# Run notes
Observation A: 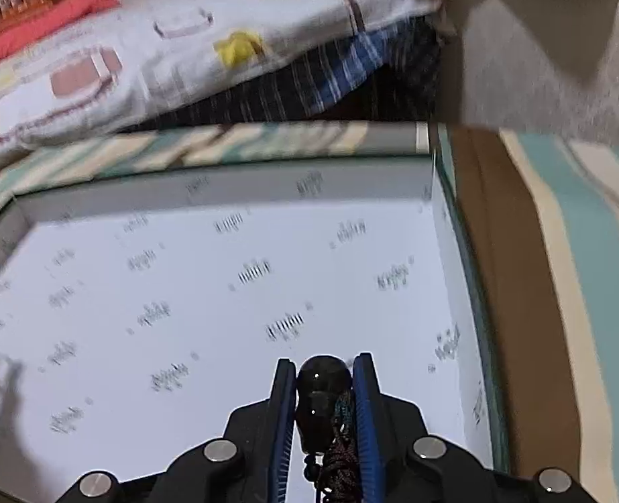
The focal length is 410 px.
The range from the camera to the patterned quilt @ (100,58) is 61.5 centimetres.
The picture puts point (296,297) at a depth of 20.3 centimetres.
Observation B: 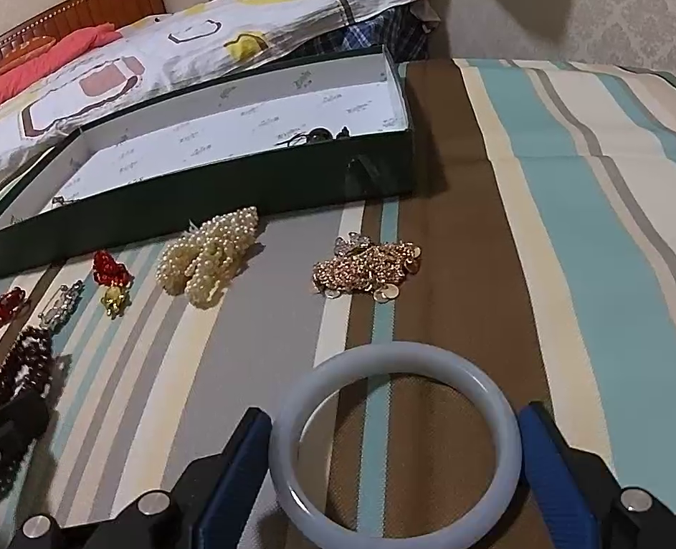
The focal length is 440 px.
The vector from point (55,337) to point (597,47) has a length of 91.1 centimetres.
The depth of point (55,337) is 19.2 centimetres.
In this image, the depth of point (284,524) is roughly 10.7 centimetres.
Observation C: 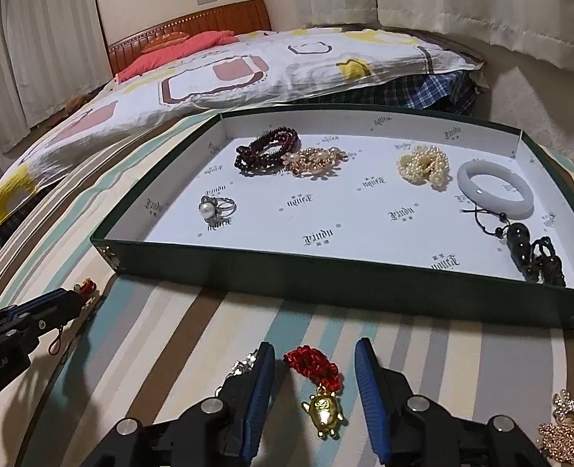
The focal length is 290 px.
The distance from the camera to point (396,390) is 7.4 centimetres.
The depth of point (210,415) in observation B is 14.1 centimetres.
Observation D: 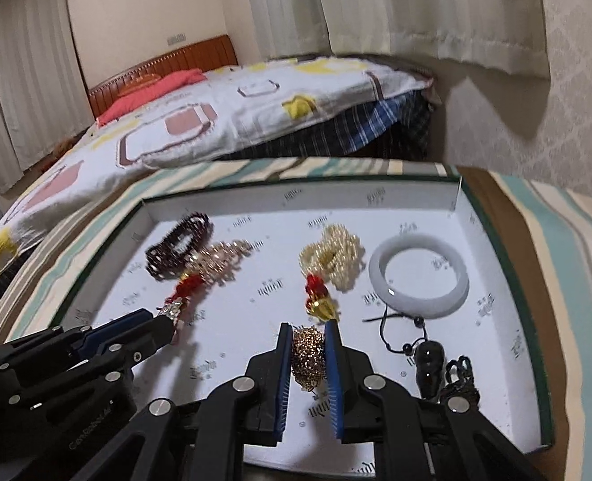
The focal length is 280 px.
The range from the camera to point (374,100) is 65.7 centimetres.
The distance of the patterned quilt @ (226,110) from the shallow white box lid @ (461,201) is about 60.1 centimetres.
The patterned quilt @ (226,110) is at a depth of 62.0 centimetres.
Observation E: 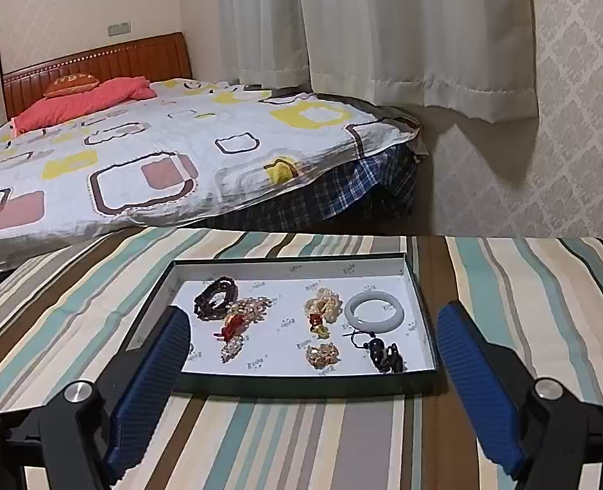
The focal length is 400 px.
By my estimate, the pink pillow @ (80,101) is 190.5 centimetres from the camera.
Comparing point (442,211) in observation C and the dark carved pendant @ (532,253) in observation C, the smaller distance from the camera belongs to the dark carved pendant @ (532,253) in observation C.
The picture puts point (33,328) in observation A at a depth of 20.8 centimetres.
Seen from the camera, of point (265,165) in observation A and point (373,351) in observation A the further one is point (265,165) in observation A.
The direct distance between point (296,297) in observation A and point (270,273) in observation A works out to 2.3 centimetres.
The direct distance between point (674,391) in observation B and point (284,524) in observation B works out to 12.8 centimetres.
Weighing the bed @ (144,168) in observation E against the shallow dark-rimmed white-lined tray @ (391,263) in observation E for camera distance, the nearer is the shallow dark-rimmed white-lined tray.
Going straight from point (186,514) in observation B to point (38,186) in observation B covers 38.6 centimetres.
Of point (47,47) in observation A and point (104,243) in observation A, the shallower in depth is point (104,243) in observation A.
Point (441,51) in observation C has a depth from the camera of 65.5 centimetres.
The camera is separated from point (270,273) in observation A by 21.8 centimetres.
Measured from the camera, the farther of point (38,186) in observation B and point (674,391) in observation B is point (38,186) in observation B.
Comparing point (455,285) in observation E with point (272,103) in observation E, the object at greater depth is point (272,103) in observation E.
